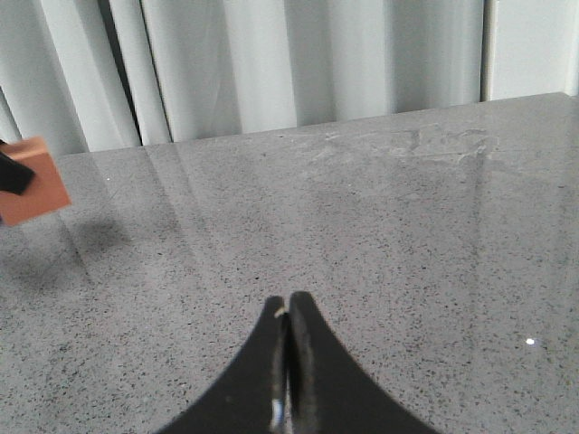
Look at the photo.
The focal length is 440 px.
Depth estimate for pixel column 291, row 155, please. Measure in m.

0.655 m.

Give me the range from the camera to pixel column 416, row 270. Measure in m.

0.384 m.

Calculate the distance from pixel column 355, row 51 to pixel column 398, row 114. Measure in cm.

12.2 cm.

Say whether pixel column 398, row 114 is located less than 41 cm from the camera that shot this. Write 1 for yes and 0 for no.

0

